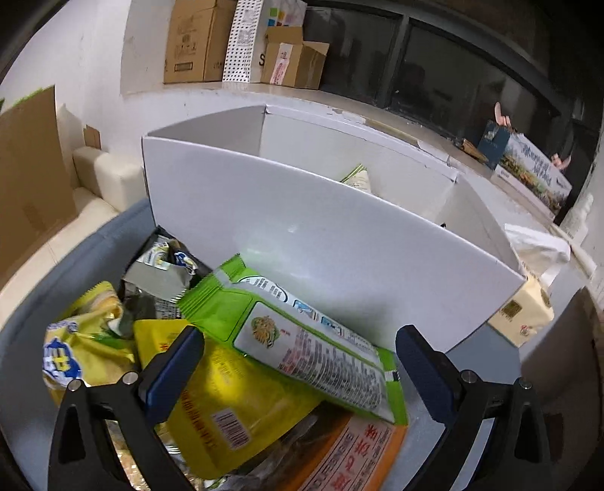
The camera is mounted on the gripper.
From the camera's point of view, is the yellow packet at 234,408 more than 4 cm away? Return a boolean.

True

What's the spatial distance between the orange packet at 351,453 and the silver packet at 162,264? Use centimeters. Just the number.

16.4

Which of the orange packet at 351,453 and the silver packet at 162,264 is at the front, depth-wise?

orange packet

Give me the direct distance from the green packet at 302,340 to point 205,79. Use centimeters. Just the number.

78.5

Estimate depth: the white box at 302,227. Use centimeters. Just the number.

13.2

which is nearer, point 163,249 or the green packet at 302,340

green packet at 302,340

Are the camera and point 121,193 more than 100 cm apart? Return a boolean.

False

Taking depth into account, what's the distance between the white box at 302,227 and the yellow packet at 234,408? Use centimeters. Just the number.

10.5

